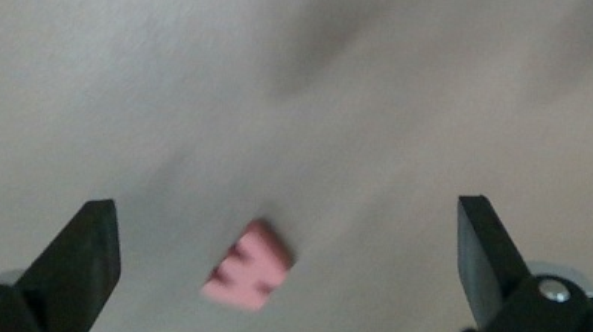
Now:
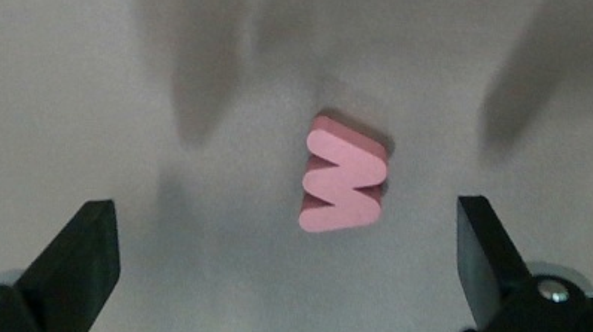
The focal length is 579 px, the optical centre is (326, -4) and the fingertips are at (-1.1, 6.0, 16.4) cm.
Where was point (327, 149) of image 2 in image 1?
[251, 244]
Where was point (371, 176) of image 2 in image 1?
[272, 277]
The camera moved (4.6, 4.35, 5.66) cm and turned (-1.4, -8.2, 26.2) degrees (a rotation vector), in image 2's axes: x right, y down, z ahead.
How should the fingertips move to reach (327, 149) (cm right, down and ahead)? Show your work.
Match in image 1: (251, 244)
Lens distortion: small
Corrected for the turn = (251, 244) rotated by (1.4, 8.2, -26.2) degrees = (445, 218)
Shift in x = 445 - 327 = 118 px
Pixels from centre = 445 - 326 = 119 px
Depth = (focal length * move right - pixels from centre * move ahead) / shift = (579 * 4.6 - 119 * 5.66) / 118 = (2663.4 - 673.54) / 118 = 1989.86 / 118 = 16.9 cm
Right of the camera = (x - centre x) * depth / focal length = (327 - 326) * 16.9 / 579 = 0.0 cm
Down from the camera = (y - centre y) * depth / focal length = (149 - (-4)) * 16.9 / 579 = 4.5 cm
From the fingertips = (right, down, depth) - fingertips = (0.0, 4.5, 16.9) - (-1.1, 6.0, 16.4) = (1.1, -1.5, 0.5) cm
Between the fingers? maybe
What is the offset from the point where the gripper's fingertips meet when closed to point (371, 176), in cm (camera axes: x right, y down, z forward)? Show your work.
Match in image 1: (272, 277)
Lens distortion: small
Corrected for the turn = (272, 277) rotated by (1.4, 8.2, -26.2) degrees = (479, 240)
Shift in x = 479 - 371 = 108 px
Pixels from centre = 479 - 326 = 153 px
Depth = (focal length * move right - pixels from centre * move ahead) / shift = (579 * 4.6 - 153 * 5.66) / 108 = (2663.4 - 865.98) / 108 = 1797.42 / 108 = 16.6 cm
Right of the camera = (x - centre x) * depth / focal length = (371 - 326) * 16.6 / 579 = 1.3 cm
Down from the camera = (y - centre y) * depth / focal length = (176 - (-4)) * 16.6 / 579 = 5.2 cm
From the fingertips = (right, down, depth) - fingertips = (1.3, 5.2, 16.6) - (-1.1, 6.0, 16.4) = (2.4, -0.8, 0.2) cm
Between the fingers? maybe
